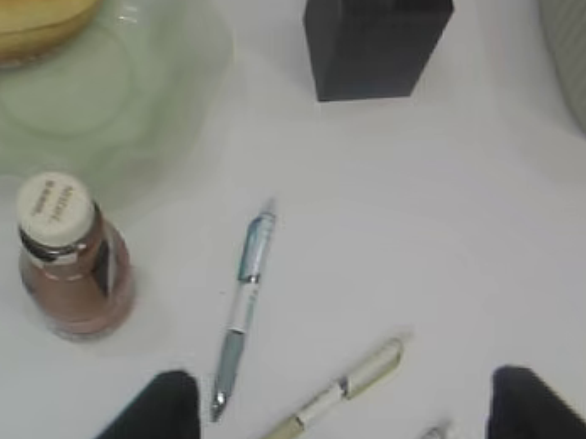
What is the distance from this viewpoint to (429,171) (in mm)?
586

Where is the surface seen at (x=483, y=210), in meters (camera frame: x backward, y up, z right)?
(-0.581, 0.007, 0.135)

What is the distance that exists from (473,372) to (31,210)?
0.30 metres

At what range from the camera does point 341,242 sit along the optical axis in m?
0.56

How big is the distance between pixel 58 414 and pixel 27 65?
0.760ft

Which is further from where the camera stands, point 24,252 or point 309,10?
point 309,10

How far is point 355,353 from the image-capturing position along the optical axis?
53.4cm

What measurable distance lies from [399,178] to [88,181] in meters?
0.21

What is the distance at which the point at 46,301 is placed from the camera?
44.4 centimetres

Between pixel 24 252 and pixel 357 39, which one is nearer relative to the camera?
pixel 24 252

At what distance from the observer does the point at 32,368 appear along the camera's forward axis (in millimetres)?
507

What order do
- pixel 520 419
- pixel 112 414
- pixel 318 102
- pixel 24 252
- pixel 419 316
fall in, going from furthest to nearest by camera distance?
pixel 318 102 > pixel 419 316 > pixel 112 414 > pixel 24 252 > pixel 520 419

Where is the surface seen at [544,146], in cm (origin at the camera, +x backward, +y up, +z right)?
(-60.4, 5.4, 18.5)

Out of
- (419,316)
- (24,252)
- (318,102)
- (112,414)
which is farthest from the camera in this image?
(318,102)

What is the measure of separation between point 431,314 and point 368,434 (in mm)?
89

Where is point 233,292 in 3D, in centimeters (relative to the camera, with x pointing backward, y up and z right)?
(-53.7, -4.7, -3.8)

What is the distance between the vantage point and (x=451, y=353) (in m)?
0.54

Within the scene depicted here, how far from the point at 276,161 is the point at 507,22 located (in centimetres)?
22.0

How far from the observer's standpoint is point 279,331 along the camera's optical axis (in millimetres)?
533

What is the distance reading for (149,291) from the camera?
531 millimetres

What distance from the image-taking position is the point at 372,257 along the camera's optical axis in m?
0.56

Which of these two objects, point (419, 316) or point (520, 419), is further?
point (419, 316)

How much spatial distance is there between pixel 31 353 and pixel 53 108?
6.42 inches
